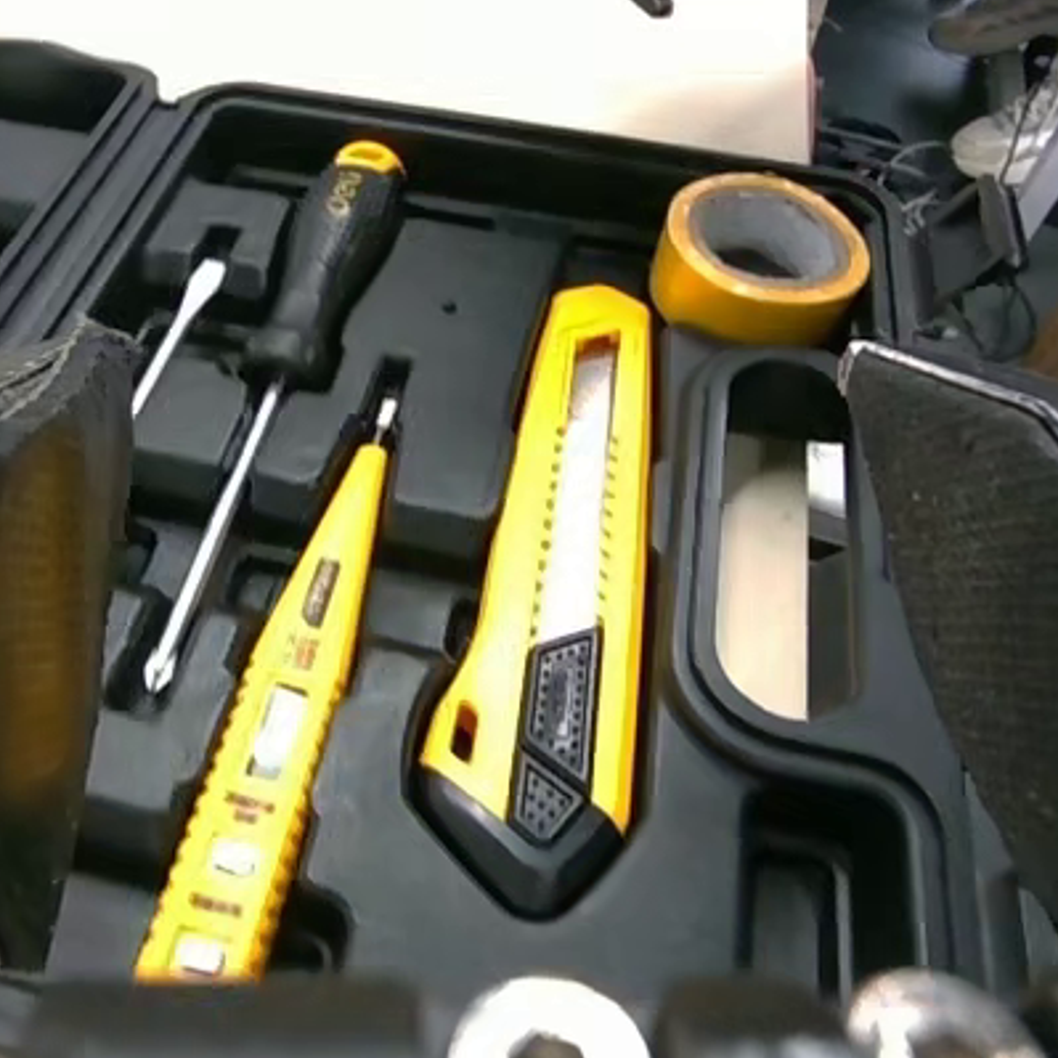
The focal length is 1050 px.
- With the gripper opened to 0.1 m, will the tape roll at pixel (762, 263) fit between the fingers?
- Yes
